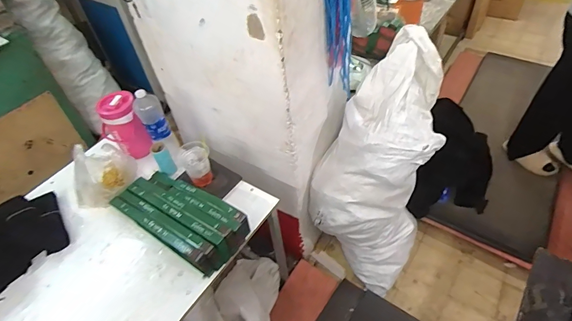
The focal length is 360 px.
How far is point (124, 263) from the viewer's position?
1.162 metres

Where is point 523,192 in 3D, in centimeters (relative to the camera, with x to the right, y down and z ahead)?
(117.4, 15.6, 178.7)

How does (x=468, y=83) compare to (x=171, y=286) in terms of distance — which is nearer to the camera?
(x=171, y=286)

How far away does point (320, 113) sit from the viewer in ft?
4.562

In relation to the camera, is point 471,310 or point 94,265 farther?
point 471,310

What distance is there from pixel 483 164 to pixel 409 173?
2.558 feet

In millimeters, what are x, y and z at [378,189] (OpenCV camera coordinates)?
(344, 107, 1350)

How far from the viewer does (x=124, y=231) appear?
123.8 centimetres

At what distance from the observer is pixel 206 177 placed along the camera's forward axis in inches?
51.21

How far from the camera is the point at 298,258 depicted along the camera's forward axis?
1794mm

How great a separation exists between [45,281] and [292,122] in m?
0.908

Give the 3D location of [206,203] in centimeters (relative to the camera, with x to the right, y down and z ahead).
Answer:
(-25.7, 13.9, 118.5)

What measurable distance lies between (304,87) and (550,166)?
4.889ft

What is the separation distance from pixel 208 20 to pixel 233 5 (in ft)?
0.423

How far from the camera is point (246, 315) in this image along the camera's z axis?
139.8 cm

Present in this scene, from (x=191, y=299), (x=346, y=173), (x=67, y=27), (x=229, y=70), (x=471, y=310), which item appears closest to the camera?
(x=191, y=299)

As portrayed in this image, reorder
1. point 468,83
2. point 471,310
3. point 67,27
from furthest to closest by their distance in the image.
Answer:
1. point 468,83
2. point 67,27
3. point 471,310

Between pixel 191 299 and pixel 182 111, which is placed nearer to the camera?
pixel 191 299

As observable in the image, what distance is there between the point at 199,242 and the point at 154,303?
0.693 ft

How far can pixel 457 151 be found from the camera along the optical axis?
186.1 cm

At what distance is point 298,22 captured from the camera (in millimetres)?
999

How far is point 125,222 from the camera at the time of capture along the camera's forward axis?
49.69 inches

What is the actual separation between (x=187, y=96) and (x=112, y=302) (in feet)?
2.476
